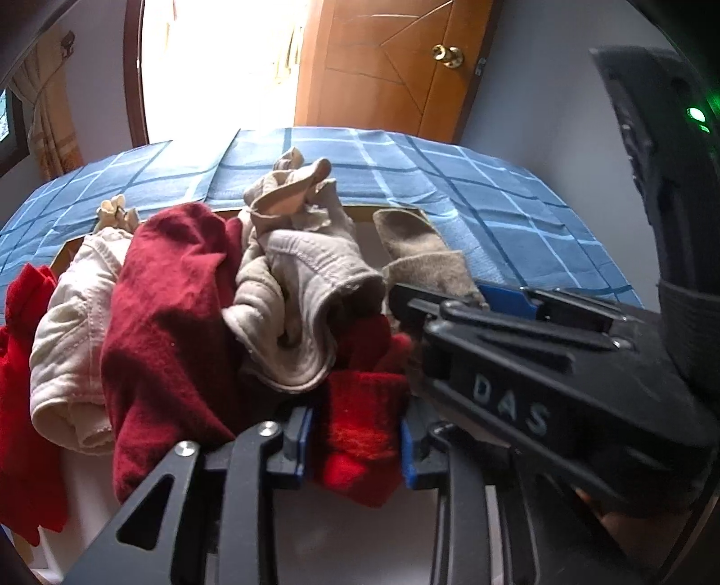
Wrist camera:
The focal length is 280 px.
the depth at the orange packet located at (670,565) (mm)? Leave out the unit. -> Not in frame.
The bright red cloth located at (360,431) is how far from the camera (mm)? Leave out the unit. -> 82
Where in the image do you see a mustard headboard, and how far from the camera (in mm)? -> Mustard headboard not visible.
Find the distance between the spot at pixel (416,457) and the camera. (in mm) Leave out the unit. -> 68
